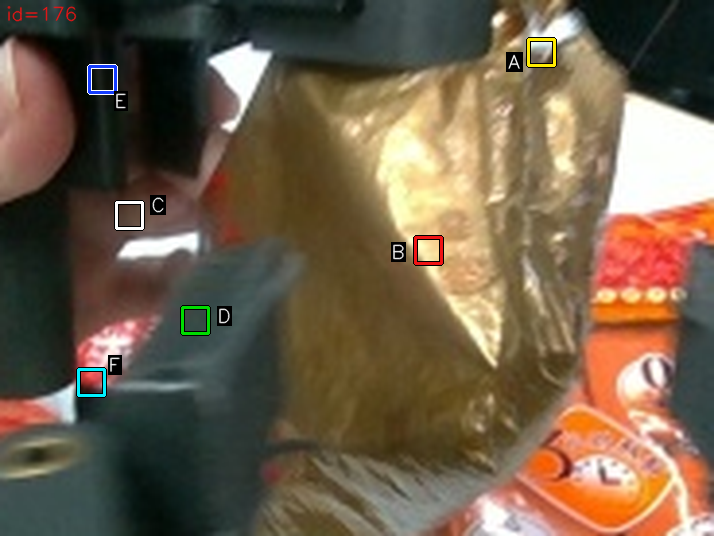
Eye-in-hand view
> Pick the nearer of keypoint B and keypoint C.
keypoint B
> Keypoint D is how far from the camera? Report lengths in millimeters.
82 mm
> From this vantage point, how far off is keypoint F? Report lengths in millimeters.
356 mm
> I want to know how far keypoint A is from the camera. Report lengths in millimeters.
121 mm
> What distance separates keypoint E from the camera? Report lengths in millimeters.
147 mm
